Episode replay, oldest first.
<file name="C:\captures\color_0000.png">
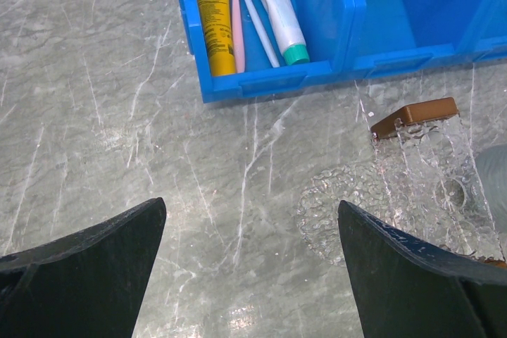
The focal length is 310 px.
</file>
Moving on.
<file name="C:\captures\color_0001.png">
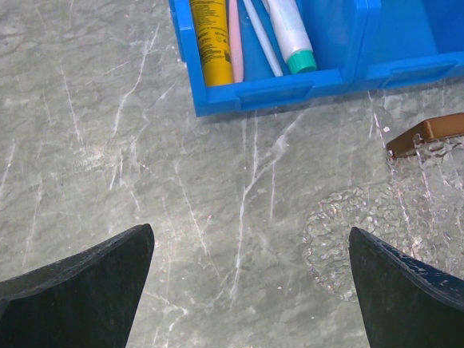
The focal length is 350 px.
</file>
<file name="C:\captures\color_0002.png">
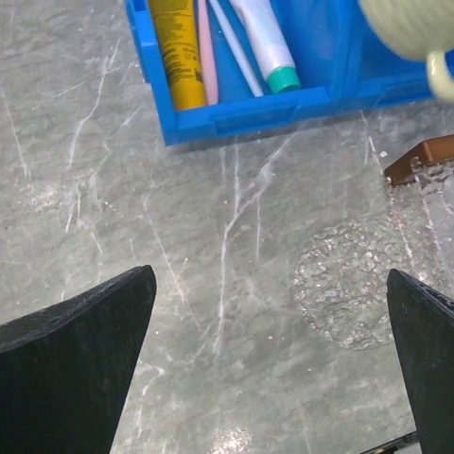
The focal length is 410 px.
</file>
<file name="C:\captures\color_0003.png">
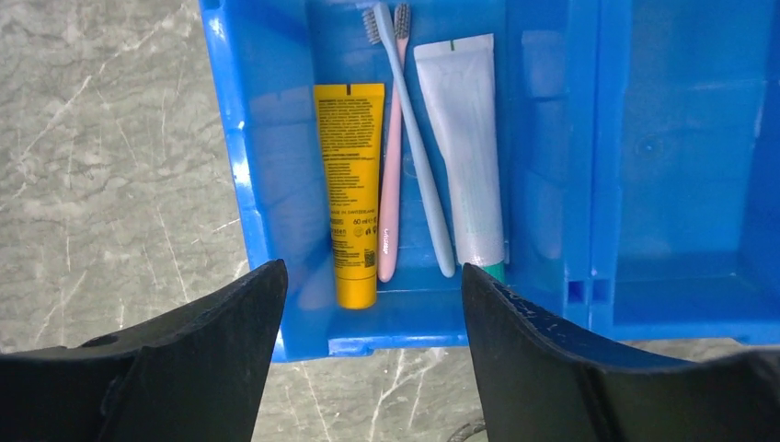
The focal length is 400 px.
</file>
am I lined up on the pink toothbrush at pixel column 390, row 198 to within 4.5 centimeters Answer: no
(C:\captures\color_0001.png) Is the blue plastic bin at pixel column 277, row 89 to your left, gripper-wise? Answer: no
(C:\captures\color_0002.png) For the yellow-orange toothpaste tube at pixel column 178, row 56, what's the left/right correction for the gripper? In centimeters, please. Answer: 9.0 centimeters left
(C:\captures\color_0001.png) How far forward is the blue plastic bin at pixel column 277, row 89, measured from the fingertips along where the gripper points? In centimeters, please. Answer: 19.6 centimeters
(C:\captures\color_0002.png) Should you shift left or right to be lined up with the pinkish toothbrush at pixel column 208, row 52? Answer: left
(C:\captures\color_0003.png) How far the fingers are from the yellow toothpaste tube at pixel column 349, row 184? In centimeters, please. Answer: 11.8 centimeters
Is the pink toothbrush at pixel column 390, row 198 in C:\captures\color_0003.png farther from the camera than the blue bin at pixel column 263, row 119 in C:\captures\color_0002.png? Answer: no
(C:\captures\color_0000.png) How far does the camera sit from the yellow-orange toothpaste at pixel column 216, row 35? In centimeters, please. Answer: 34.2 centimeters
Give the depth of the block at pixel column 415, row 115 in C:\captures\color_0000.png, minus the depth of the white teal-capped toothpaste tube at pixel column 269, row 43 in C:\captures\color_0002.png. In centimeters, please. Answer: -6.4 centimeters
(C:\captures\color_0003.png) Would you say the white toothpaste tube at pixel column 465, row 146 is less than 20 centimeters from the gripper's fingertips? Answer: yes
